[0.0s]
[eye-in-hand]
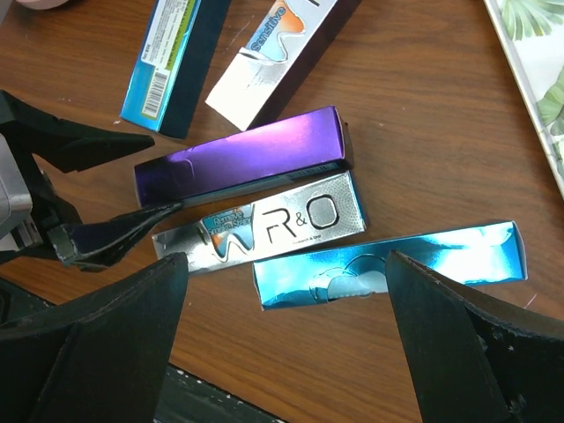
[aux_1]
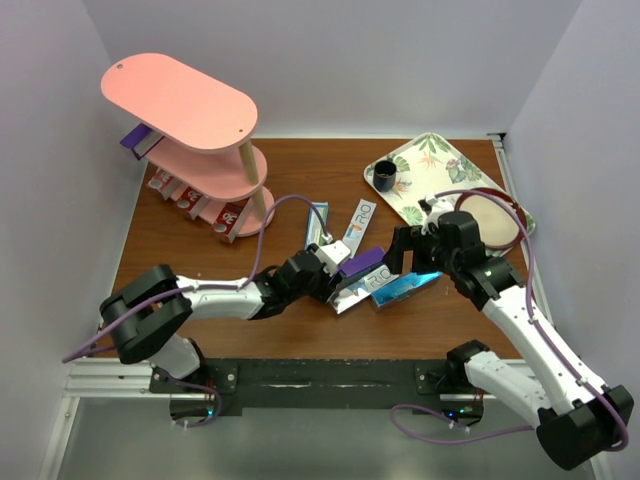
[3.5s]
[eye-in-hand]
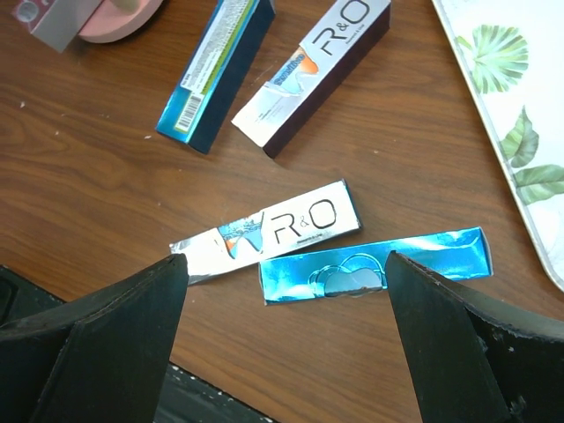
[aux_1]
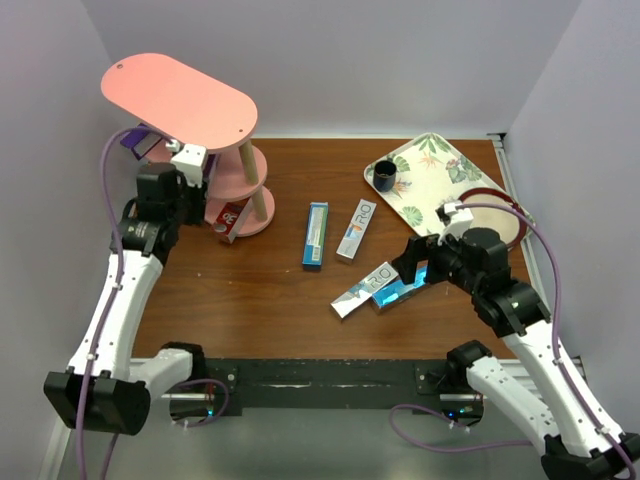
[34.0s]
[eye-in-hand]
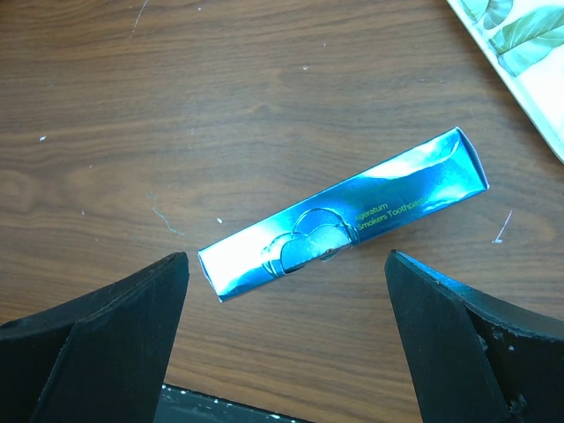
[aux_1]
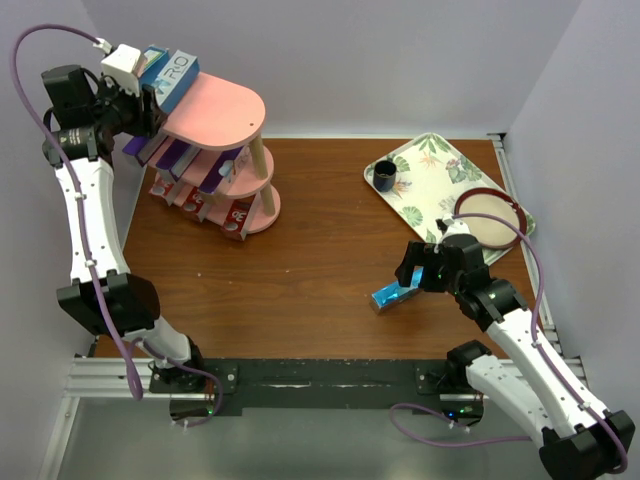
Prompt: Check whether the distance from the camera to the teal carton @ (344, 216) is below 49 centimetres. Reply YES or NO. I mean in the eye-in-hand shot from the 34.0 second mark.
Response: YES.

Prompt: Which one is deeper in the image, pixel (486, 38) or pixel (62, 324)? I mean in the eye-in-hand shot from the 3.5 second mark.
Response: Pixel (486, 38).

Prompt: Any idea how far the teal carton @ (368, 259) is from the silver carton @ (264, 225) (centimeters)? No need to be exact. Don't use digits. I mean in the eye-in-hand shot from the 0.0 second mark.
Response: Nine centimetres.

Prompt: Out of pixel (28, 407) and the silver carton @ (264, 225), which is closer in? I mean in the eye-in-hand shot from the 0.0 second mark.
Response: Pixel (28, 407).

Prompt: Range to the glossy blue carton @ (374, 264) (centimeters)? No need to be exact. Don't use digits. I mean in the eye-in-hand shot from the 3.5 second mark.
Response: Twenty-nine centimetres.

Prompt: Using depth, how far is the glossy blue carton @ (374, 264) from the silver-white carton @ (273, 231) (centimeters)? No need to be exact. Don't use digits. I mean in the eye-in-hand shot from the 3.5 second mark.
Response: Ten centimetres.

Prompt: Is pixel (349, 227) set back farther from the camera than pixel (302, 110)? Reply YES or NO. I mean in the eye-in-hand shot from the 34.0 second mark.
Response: NO.

